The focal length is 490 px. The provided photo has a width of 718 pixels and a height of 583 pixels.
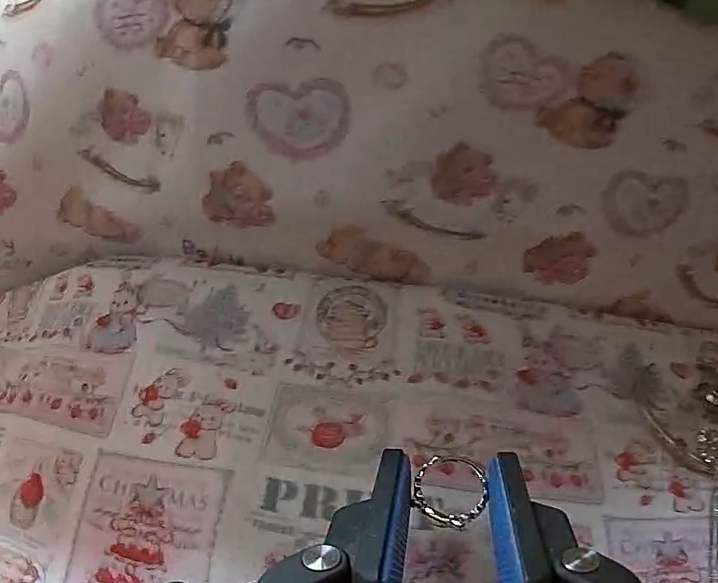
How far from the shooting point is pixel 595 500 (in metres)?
0.14

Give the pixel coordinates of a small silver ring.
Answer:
(451, 503)

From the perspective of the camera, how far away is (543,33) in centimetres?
12.6

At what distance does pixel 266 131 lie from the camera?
164 millimetres

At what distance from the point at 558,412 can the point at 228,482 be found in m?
0.12

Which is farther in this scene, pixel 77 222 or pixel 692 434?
pixel 77 222

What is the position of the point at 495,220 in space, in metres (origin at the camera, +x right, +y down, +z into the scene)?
(0.051, -0.027, 0.179)

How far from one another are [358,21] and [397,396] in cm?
12.3

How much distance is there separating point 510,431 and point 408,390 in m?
0.04

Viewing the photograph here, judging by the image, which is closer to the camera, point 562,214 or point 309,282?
point 562,214

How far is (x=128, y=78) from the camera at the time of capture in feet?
0.50

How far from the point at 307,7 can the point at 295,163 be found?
5.7cm

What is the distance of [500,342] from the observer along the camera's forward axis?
18.6 centimetres

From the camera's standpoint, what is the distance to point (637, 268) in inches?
7.29

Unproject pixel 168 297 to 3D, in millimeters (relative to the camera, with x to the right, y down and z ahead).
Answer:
(-80, 1, 195)

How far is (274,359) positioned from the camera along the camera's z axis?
0.17 meters

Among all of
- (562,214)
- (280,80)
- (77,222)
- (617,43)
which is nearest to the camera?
(617,43)

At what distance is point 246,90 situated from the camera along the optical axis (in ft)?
0.50
